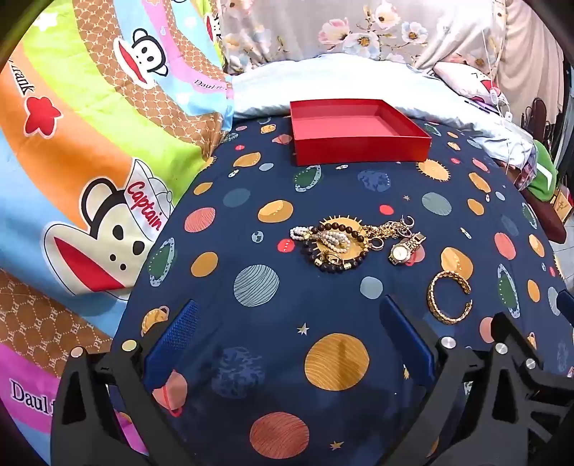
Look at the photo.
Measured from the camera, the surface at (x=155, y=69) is 37.0 cm away.
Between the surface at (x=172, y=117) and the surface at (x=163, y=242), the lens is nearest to the surface at (x=163, y=242).
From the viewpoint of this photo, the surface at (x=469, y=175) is 30.1 cm away.
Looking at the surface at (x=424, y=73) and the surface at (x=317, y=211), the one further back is the surface at (x=424, y=73).
